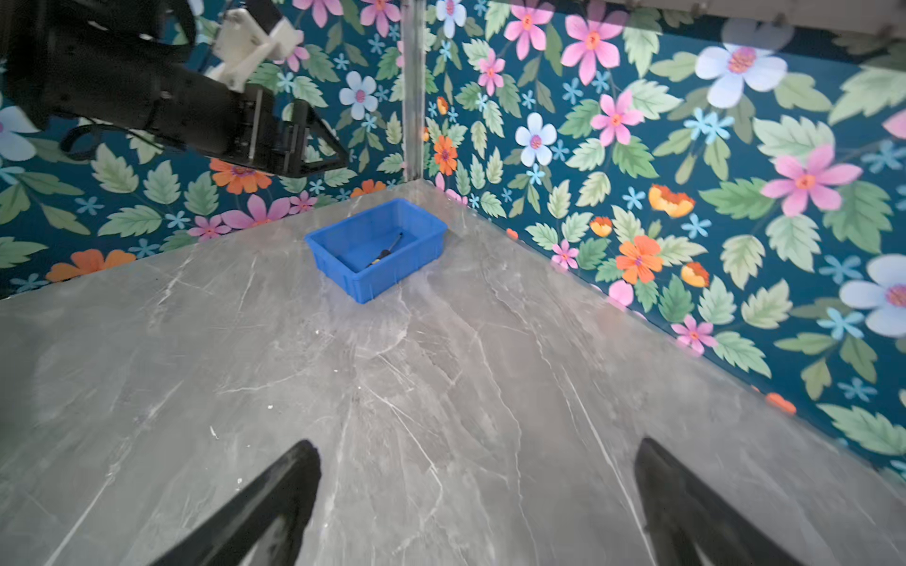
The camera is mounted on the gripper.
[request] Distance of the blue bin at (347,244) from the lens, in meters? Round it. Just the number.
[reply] 0.55
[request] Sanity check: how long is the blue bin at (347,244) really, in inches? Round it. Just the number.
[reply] 8
